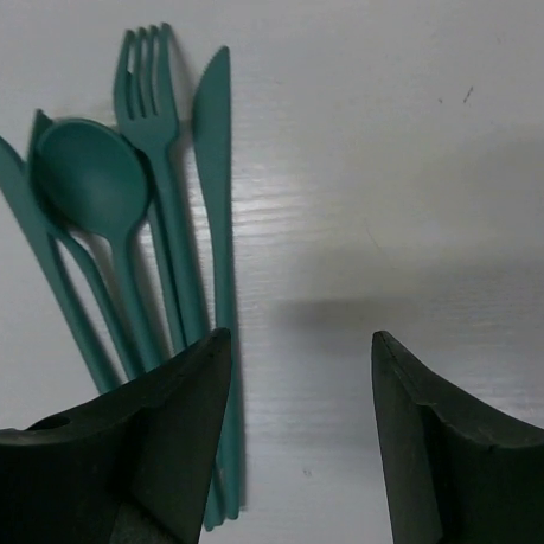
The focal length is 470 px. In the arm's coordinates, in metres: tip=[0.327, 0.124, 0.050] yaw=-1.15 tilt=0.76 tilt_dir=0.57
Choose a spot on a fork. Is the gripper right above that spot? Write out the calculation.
Fork: at (142, 89)
Where the gripper would land: (316, 318)
Error right in the picture ≈ -0.063 m
Error up in the picture ≈ 0.086 m
Picture right, in the arm's axes = (cos(yaw), sin(yaw)) = (cos(-1.15), sin(-1.15)) = (0.408, -0.913)
Picture up, in the arm's axes = (-sin(yaw), cos(yaw)) = (0.913, 0.408)
Move = error right · picture right + error up · picture up = -0.063 · (0.408, -0.913) + 0.086 · (0.913, 0.408) = (0.053, 0.093) m
Target = tip + move = (0.327, 0.124) + (0.053, 0.093) = (0.380, 0.217) m
Distance to move = √(0.053² + 0.093²) = 0.107 m
Lined up (within 0.02 m)? 0.107 ≥ 0.02, so no
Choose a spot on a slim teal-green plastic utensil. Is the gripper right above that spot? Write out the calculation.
Slim teal-green plastic utensil: at (210, 127)
Where the gripper would land: (316, 318)
Error right in the picture ≈ -0.040 m
Error up in the picture ≈ 0.073 m
Picture right, in the arm's axes = (cos(yaw), sin(yaw)) = (cos(-1.15), sin(-1.15)) = (0.408, -0.913)
Picture up, in the arm's axes = (-sin(yaw), cos(yaw)) = (0.913, 0.408)
Move = error right · picture right + error up · picture up = -0.040 · (0.408, -0.913) + 0.073 · (0.913, 0.408) = (0.050, 0.066) m
Target = tip + move = (0.327, 0.124) + (0.050, 0.066) = (0.377, 0.190) m
Distance to move = √(0.050² + 0.066²) = 0.083 m
Lined up (within 0.02 m)? 0.083 ≥ 0.02, so no
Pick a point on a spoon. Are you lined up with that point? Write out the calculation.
Spoon: at (95, 171)
Where the gripper would land: (316, 318)
Error right in the picture ≈ -0.082 m
Error up in the picture ≈ 0.056 m
Picture right, in the arm's axes = (cos(yaw), sin(yaw)) = (cos(-1.15), sin(-1.15)) = (0.408, -0.913)
Picture up, in the arm's axes = (-sin(yaw), cos(yaw)) = (0.913, 0.408)
Move = error right · picture right + error up · picture up = -0.082 · (0.408, -0.913) + 0.056 · (0.913, 0.408) = (0.018, 0.098) m
Target = tip + move = (0.327, 0.124) + (0.018, 0.098) = (0.345, 0.222) m
Distance to move = √(0.018² + 0.098²) = 0.100 m
Lined up (within 0.02 m)? 0.100 ≥ 0.02, so no
